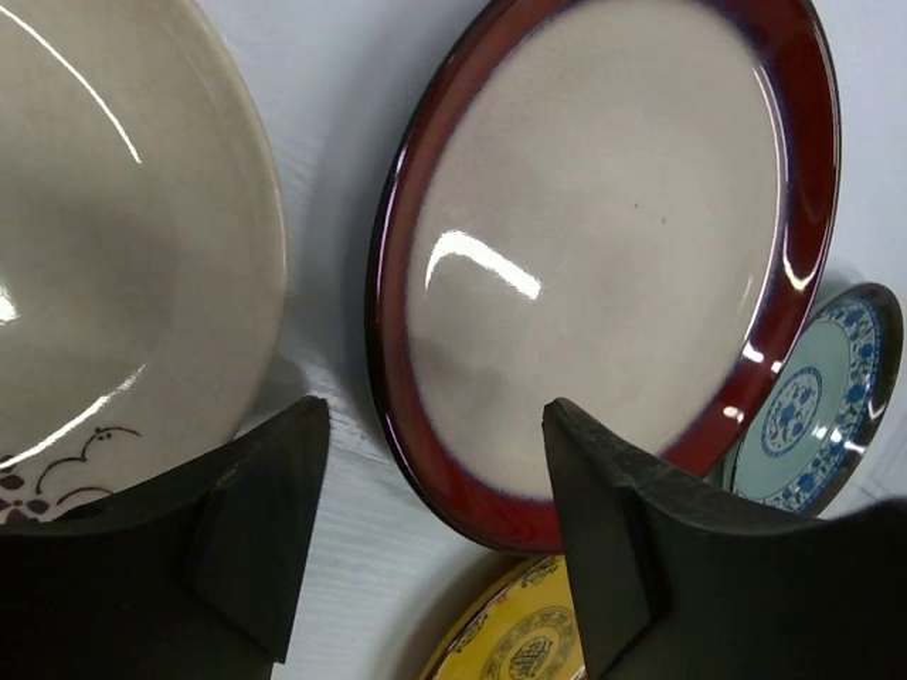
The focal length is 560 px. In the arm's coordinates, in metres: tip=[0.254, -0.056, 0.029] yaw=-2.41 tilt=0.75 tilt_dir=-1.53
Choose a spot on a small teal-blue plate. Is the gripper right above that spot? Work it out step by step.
Small teal-blue plate: pixel (804, 445)
Where the gripper would land: (418, 395)
Gap right in the image ≈ 0.254 m
Gap up in the image ≈ -0.096 m
Image right, in the arm's axes = (cos(yaw), sin(yaw)) = (cos(-2.41), sin(-2.41)) = (-0.744, -0.668)
Image up, in the arm's axes = (-sin(yaw), cos(yaw)) = (0.668, -0.744)
Move = gap right * image right + gap up * image up = 0.254 * (-0.744, -0.668) + (-0.096) * (0.668, -0.744) = (-0.253, -0.098) m
Target = tip + move = (0.254, -0.056) + (-0.253, -0.098) = (0.001, -0.154) m
Length of the move = sqrt((-0.253)^2 + (-0.098)^2) = 0.271 m
Lined up (within 0.02 m)? 0.271 >= 0.02, so no
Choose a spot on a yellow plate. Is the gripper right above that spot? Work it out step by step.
Yellow plate: pixel (517, 633)
Where the gripper would land: (418, 395)
Gap right in the image ≈ 0.049 m
Gap up in the image ≈ -0.128 m
Image right, in the arm's axes = (cos(yaw), sin(yaw)) = (cos(-2.41), sin(-2.41)) = (-0.744, -0.668)
Image up, in the arm's axes = (-sin(yaw), cos(yaw)) = (0.668, -0.744)
Move = gap right * image right + gap up * image up = 0.049 * (-0.744, -0.668) + (-0.128) * (0.668, -0.744) = (-0.122, 0.062) m
Target = tip + move = (0.254, -0.056) + (-0.122, 0.062) = (0.132, 0.006) m
Length of the move = sqrt((-0.122)^2 + 0.062^2) = 0.137 m
Lined up (within 0.02 m)? 0.137 >= 0.02, so no
